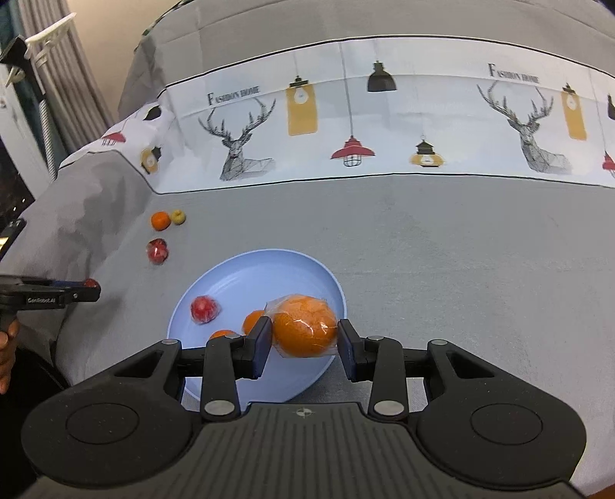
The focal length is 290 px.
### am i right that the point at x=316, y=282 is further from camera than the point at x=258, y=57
Nope.

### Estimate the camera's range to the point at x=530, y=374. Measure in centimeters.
19.4cm.

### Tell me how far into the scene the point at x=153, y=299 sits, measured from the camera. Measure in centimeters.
37.2cm.

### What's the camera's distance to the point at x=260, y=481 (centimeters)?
3.7cm.

